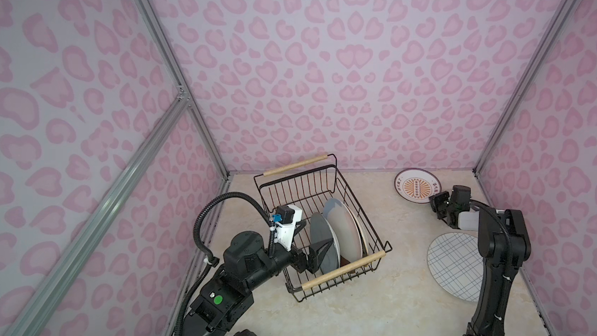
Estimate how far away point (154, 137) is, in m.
0.776
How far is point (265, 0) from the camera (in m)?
0.773
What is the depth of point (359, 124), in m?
1.085
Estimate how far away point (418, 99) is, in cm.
100.1
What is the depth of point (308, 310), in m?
0.842
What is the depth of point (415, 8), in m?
0.790
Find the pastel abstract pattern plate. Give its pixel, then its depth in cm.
(351, 245), 84.1 cm
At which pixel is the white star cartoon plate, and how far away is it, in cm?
(361, 234), 78.5 cm
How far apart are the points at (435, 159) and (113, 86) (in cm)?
117.0
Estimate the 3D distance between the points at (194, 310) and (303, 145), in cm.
81.5
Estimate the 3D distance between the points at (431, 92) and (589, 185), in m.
0.552
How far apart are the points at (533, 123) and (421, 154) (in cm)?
41.9
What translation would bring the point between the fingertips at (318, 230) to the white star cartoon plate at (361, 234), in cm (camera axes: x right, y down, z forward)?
11.8, 2.8, 13.6
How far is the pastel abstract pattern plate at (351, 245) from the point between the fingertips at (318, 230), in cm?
22.4
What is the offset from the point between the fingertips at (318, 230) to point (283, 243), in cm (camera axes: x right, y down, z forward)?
-6.7, 1.4, -8.5
